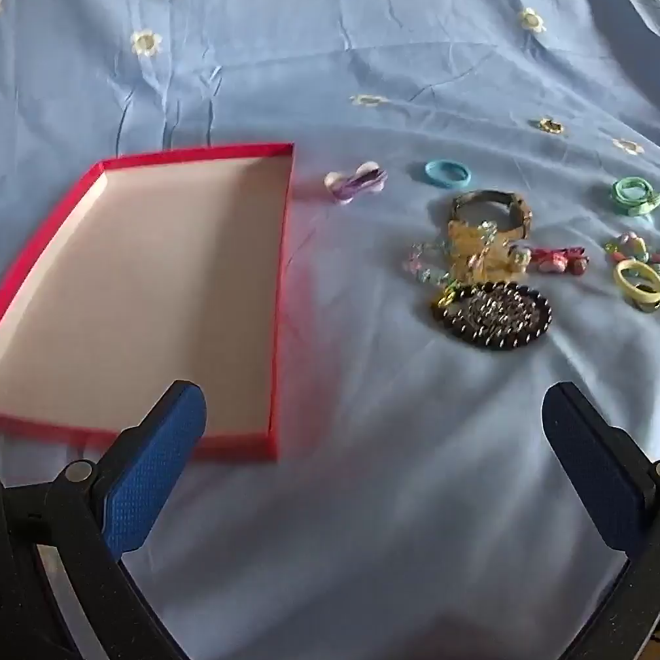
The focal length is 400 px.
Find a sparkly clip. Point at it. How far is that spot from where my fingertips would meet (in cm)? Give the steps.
Where the fingertips would meet: at (374, 375), depth ~ 13.1 cm
Sparkly clip: at (369, 177), depth ~ 37.8 cm
Ahead = object depth - fingertip depth = 37.8 - 13.1 = 24.7 cm
Right of the fingertips ~ -0.5 cm
Down from the fingertips ~ -12.3 cm
Straight-line distance = sqrt(ahead**2 + right**2 + down**2) = sqrt(24.7**2 + (-0.5)**2 + (-12.3)**2) = 27.6 cm
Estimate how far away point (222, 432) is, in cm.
19.2
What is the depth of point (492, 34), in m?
0.553
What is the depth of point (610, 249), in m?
0.301
